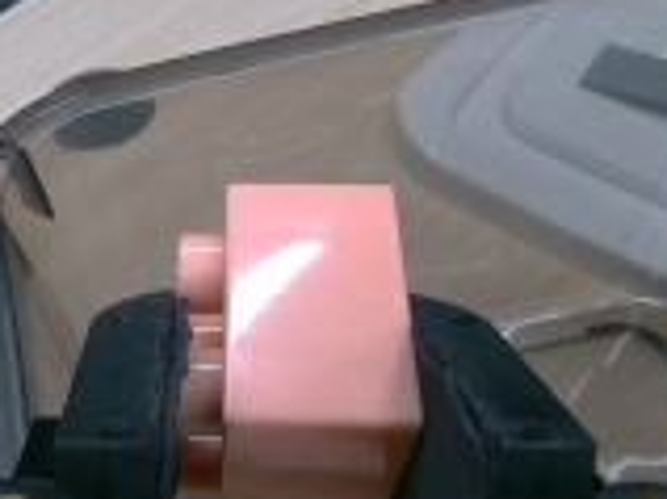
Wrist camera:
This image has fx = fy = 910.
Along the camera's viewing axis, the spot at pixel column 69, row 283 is 230 mm out.
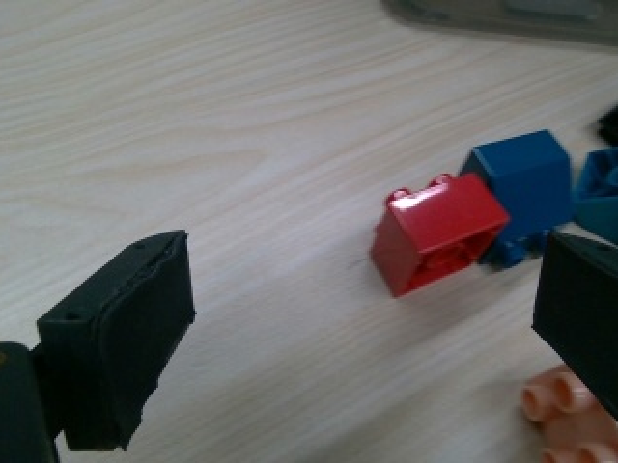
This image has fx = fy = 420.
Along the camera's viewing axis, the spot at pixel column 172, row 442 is 116 mm out.
